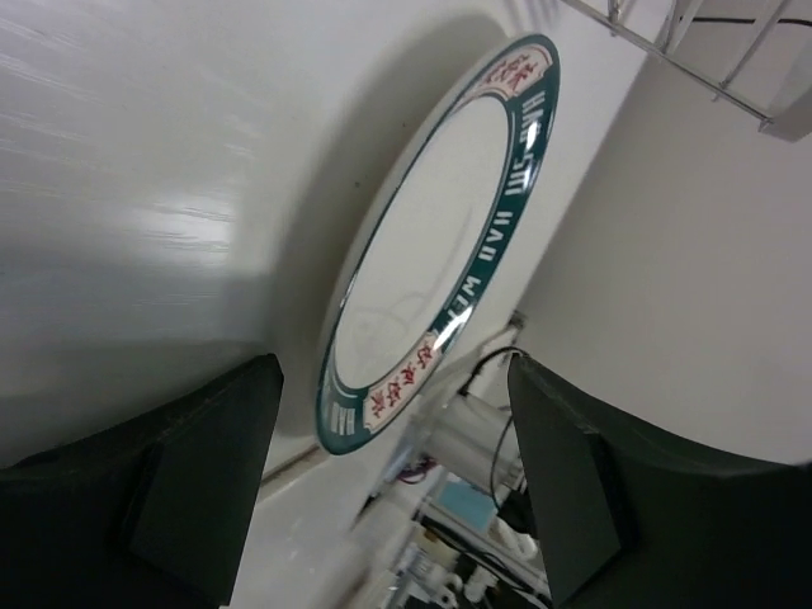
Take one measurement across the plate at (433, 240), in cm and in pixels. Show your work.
Physical span ≈ 15.5 cm
Edge pixels: (330, 452), (533, 34)
Apparent span = √((533 − 330)² + (452 − 34)²) = 465 px
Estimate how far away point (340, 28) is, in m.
0.10
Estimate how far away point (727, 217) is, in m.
0.74
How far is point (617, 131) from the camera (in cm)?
79.3
